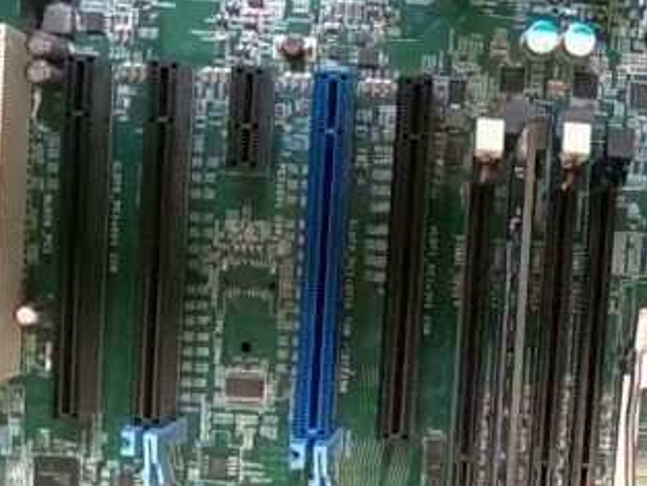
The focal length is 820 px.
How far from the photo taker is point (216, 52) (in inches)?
8.40

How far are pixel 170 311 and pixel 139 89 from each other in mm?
56

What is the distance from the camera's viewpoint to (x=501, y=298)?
201 mm

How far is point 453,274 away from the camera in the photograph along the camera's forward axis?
0.20 meters

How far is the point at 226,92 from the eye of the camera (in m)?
0.21

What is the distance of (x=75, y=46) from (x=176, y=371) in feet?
0.28

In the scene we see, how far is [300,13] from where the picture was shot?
0.21 metres

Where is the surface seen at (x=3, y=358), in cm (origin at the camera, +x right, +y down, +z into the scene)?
(-7.7, 2.8, 20.9)

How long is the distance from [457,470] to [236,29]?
0.12 m

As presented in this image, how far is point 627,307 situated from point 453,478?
6.3 centimetres

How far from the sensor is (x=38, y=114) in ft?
0.71

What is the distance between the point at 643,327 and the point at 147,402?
0.410ft

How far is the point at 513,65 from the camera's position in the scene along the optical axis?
0.669 ft

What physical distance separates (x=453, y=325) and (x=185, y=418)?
0.07m

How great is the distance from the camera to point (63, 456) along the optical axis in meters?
0.22

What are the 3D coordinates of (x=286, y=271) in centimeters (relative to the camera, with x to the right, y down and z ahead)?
(-0.9, 0.8, 21.1)

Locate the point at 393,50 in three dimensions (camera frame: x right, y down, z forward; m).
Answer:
(0.018, -0.048, 0.208)

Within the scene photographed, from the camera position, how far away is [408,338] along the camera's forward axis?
0.654 feet
